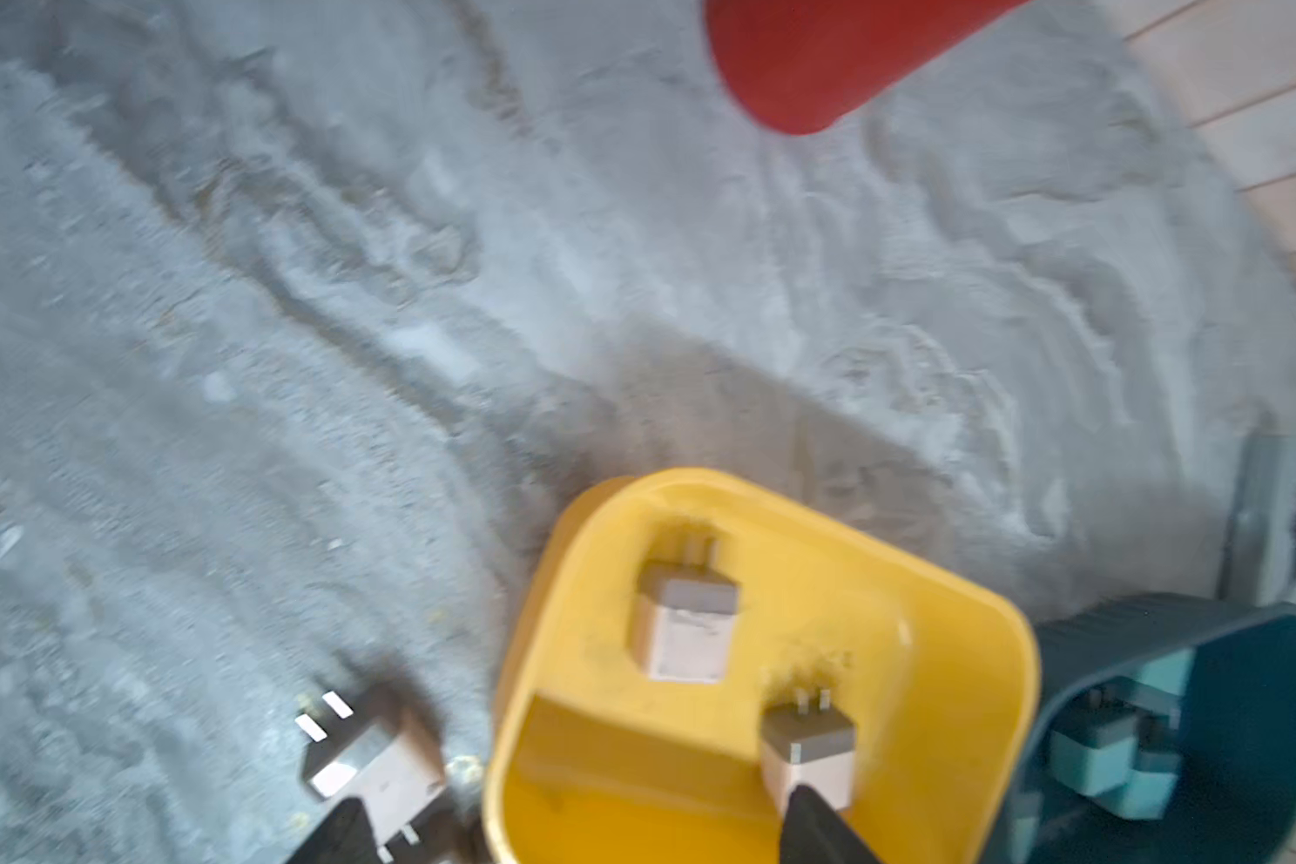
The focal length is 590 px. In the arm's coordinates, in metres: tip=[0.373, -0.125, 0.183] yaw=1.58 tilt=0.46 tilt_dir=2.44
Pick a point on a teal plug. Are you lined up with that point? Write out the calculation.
Teal plug: pixel (1094, 730)
Spot straight below the gripper: (458, 556)
Offset right in the picture ≈ 0.364 m
Offset up in the picture ≈ -0.117 m
Picture right, in the arm's axes = (cos(yaw), sin(yaw)) = (cos(1.58), sin(1.58)) = (-0.009, 1.000)
Picture up, in the arm's axes = (-sin(yaw), cos(yaw)) = (-1.000, -0.009)
Move = offset right × picture right + offset up × picture up = 0.364 × (-0.009, 1.000) + (-0.117) × (-1.000, -0.009) = (0.114, 0.365) m
Goal = tip + move = (0.373, -0.125) + (0.114, 0.365) = (0.487, 0.240) m
Distance to move = √(0.114² + 0.365²) = 0.382 m
Lined up (within 0.02 m)? 0.382 ≥ 0.02, so no
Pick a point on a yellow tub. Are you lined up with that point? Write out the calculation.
Yellow tub: pixel (630, 817)
Spot straight below the gripper: (458, 556)
Offset right in the picture ≈ 0.076 m
Offset up in the picture ≈ -0.122 m
Picture right, in the arm's axes = (cos(yaw), sin(yaw)) = (cos(1.58), sin(1.58)) = (-0.009, 1.000)
Picture up, in the arm's axes = (-sin(yaw), cos(yaw)) = (-1.000, -0.009)
Move = offset right × picture right + offset up × picture up = 0.076 × (-0.009, 1.000) + (-0.122) × (-1.000, -0.009) = (0.121, 0.077) m
Goal = tip + move = (0.373, -0.125) + (0.121, 0.077) = (0.494, -0.048) m
Distance to move = √(0.121² + 0.077²) = 0.143 m
Lined up (within 0.02 m)? 0.143 ≥ 0.02, so no
